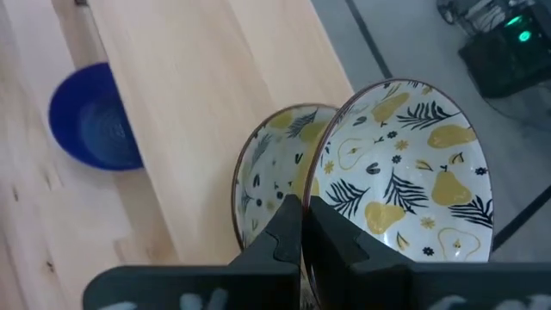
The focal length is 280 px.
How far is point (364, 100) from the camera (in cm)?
13.3
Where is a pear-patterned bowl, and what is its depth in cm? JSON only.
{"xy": [397, 168], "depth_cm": 16.0}
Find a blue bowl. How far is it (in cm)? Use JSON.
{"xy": [89, 120], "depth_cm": 29.5}
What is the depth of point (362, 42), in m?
1.69
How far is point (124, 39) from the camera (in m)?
0.19
